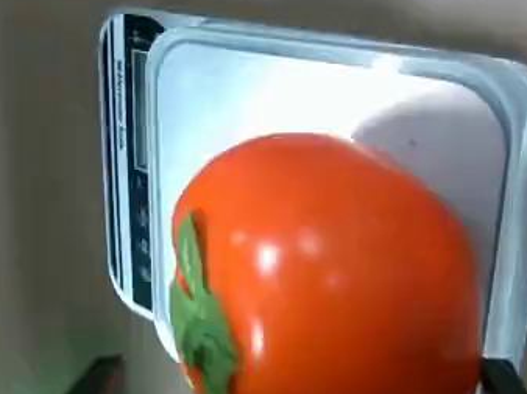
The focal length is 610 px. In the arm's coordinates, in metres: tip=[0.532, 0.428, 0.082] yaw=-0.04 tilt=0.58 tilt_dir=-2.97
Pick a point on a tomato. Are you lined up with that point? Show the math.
Tomato: pixel (326, 315)
Spot straight below the gripper: (307, 364)
Offset right in the image ≈ 0.018 m
Offset up in the image ≈ 0.028 m
Image right, in the arm's axes = (cos(yaw), sin(yaw)) = (cos(-0.04), sin(-0.04)) = (0.999, -0.040)
Image up, in the arm's axes = (-sin(yaw), cos(yaw)) = (0.040, 0.999)
Move = offset right × image right + offset up × image up = 0.018 × (0.999, -0.040) + 0.028 × (0.040, 0.999) = (0.019, 0.027) m
New position = tip + move = (0.532, 0.428) + (0.019, 0.027) = (0.551, 0.455) m
Distance to move = √(0.019² + 0.027²) = 0.033 m
Lined up (within 0.02 m)? 0.033 ≥ 0.02, so no
